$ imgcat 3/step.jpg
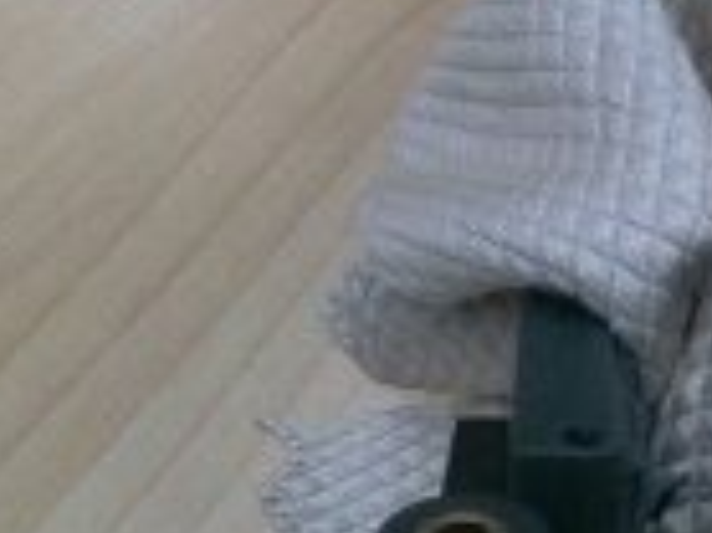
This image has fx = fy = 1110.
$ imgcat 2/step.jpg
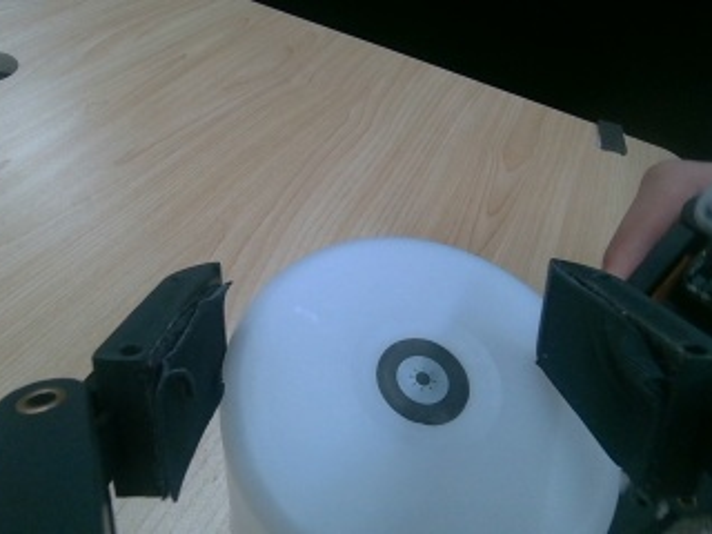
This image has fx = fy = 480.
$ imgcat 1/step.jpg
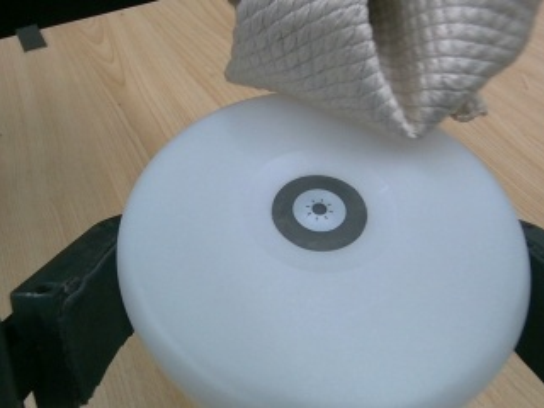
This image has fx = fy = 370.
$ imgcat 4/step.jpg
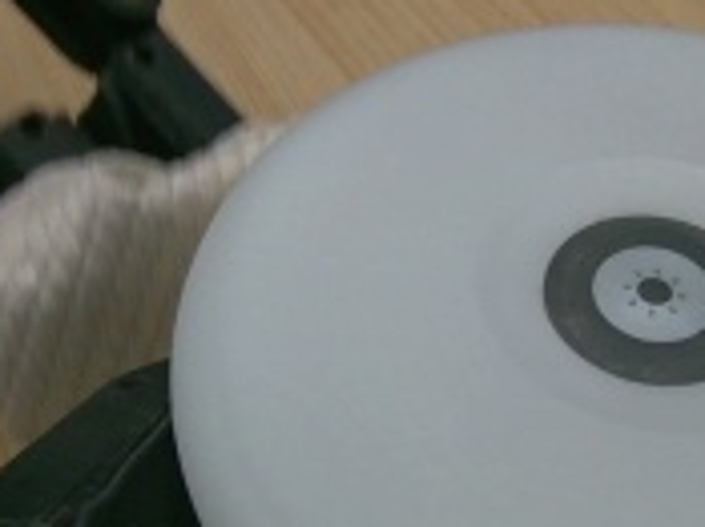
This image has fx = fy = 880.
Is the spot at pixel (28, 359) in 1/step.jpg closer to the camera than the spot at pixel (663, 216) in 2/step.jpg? Yes.
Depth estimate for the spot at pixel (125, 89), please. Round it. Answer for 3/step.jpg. About 20 centimetres.
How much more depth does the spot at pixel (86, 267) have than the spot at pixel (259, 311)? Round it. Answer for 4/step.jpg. About 4 centimetres.
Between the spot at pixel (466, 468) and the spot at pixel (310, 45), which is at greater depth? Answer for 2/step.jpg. The spot at pixel (310, 45).
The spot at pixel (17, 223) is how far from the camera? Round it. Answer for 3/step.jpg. About 18 centimetres.
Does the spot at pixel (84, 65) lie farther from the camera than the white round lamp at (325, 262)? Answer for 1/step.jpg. Yes.
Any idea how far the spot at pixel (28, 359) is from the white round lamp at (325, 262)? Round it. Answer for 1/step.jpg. About 5 centimetres.
